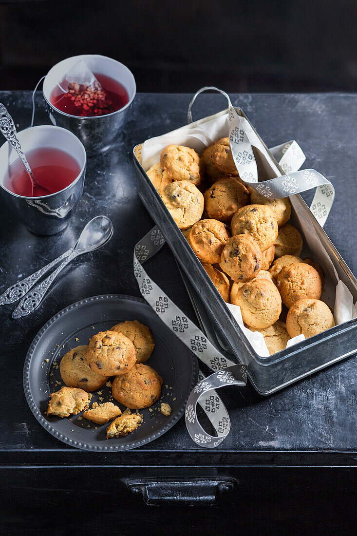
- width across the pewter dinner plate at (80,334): 16.2 cm
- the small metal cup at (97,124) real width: 9.4 cm
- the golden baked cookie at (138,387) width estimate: 4.7 cm
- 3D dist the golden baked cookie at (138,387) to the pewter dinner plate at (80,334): 8.8 cm
